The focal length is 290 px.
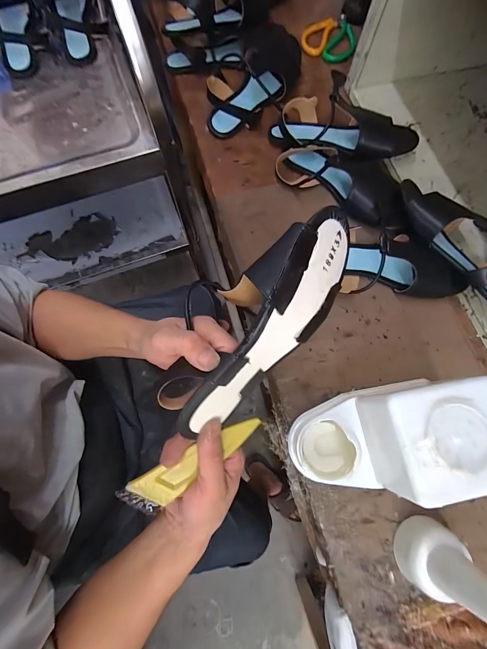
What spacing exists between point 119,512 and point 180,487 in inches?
10.35

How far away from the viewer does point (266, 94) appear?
507 mm

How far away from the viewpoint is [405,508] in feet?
1.138

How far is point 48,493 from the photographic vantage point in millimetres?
298

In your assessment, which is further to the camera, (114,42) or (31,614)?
(114,42)

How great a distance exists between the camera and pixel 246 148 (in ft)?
1.635

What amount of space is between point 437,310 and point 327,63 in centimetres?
52.4

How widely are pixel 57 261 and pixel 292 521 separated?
1.030m

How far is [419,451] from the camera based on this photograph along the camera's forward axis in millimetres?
259

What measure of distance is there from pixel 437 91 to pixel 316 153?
269 mm

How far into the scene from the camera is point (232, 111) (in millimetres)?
480

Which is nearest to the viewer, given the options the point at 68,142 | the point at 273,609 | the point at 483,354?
the point at 483,354

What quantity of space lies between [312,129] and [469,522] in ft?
2.037

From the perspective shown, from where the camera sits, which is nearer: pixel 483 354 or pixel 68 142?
pixel 483 354

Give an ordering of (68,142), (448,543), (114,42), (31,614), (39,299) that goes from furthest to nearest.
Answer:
(114,42)
(68,142)
(39,299)
(448,543)
(31,614)

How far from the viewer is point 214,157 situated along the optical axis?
49.7cm

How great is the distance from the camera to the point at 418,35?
482 mm

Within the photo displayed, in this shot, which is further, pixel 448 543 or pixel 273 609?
pixel 273 609

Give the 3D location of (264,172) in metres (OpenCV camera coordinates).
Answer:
(0.035, -0.255, 0.480)

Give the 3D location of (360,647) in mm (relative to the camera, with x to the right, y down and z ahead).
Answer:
(127, 350, 311)

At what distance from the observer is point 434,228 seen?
0.377 metres

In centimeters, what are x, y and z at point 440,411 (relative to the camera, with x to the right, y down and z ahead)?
(18.5, 8.2, 26.9)

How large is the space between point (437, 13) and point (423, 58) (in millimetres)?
68
